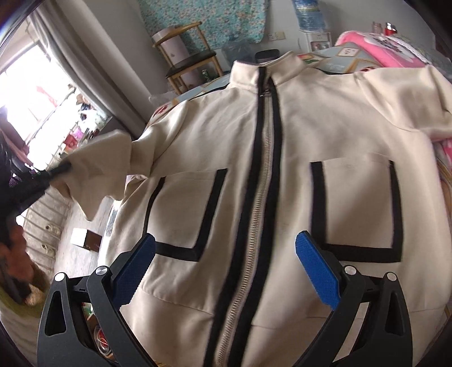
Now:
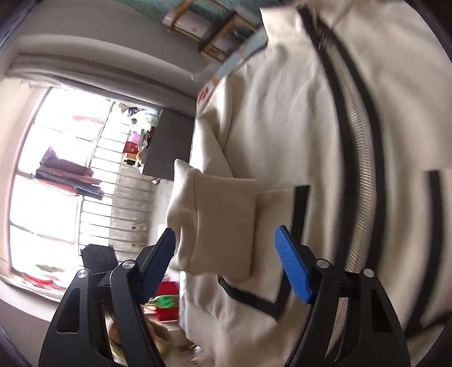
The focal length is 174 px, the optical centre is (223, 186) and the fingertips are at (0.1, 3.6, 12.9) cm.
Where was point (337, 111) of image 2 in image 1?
[256, 132]
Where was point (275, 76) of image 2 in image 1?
[223, 108]
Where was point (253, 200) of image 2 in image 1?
[185, 174]
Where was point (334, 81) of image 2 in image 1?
[261, 116]
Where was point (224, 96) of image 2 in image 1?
[179, 113]
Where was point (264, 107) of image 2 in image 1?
[208, 126]
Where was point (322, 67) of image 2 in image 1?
[257, 108]
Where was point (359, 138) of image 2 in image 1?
[266, 146]
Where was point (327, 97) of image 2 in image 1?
[252, 124]
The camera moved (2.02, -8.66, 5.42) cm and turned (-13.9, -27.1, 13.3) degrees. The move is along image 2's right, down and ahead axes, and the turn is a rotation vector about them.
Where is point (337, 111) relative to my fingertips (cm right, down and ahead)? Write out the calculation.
In image 1: (256, 132)
Lens distortion: too large to triangulate
Depth ≈ 11.6 cm
Right of the camera ≈ 9.8 cm
Down from the camera ≈ -6.5 cm
Offset = (right, down, depth) - fingertips = (9.8, -6.5, 11.6) - (0.1, 3.6, 12.9) = (9.7, -10.1, -1.3) cm
Between the fingers? no
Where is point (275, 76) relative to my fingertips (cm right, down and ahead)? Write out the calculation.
In image 1: (223, 108)
Lens distortion: too large to triangulate
Depth ≈ 20.1 cm
Right of the camera ≈ 7.3 cm
Down from the camera ≈ -15.5 cm
Offset = (right, down, depth) - fingertips = (7.3, -15.5, 20.1) - (0.1, 3.6, 12.9) = (7.2, -19.1, 7.2) cm
Between the fingers? no
